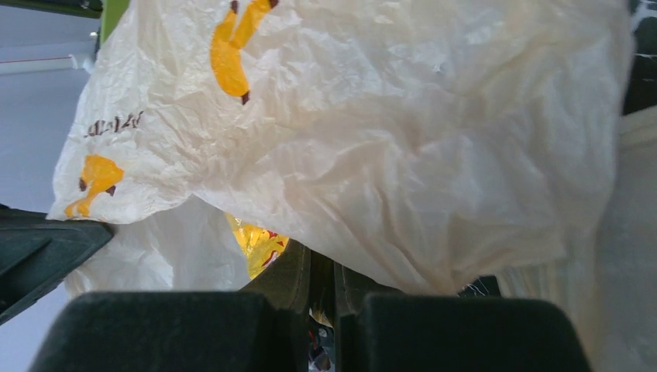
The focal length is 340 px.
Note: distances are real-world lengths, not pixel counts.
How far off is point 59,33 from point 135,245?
76.0cm

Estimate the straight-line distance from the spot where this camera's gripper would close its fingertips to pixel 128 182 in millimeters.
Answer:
105

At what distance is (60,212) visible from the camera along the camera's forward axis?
0.683 feet

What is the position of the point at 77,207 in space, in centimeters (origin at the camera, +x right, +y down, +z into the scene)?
(-14.9, 1.1, 19.7)

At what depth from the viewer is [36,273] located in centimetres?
21.4

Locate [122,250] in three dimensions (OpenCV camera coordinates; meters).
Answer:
(-0.141, 0.042, 0.228)

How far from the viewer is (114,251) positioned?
0.228 m

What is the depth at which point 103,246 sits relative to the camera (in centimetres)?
22.3

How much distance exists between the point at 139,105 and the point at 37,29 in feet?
2.479

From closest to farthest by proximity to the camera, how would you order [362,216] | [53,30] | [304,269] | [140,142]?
[304,269] < [362,216] < [140,142] < [53,30]

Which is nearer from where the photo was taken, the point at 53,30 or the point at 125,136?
the point at 125,136

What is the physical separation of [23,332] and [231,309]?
85.2cm

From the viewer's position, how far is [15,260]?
20.9 centimetres

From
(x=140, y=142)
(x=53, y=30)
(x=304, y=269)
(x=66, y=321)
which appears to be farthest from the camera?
(x=53, y=30)

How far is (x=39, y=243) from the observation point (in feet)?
0.695

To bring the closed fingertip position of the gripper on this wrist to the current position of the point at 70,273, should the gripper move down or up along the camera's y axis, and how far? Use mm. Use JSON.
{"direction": "down", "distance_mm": 40}

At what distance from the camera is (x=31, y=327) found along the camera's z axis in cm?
63.0

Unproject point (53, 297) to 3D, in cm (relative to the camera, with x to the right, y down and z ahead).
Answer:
(-54.8, 21.6, 66.1)

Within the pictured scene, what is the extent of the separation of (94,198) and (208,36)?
4.38 inches

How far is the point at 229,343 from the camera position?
3.1 centimetres

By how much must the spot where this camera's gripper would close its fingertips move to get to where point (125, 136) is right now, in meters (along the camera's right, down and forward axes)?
(-0.101, -0.046, 0.029)

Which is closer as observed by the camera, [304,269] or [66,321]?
[66,321]

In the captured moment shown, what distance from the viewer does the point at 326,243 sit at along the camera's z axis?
4.43 inches

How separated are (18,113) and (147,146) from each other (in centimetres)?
78.0

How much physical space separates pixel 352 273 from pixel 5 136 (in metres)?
0.895

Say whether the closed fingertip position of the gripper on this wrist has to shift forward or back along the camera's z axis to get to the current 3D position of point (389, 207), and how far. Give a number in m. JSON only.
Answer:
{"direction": "back", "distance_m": 0.033}

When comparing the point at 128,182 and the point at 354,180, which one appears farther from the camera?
the point at 128,182
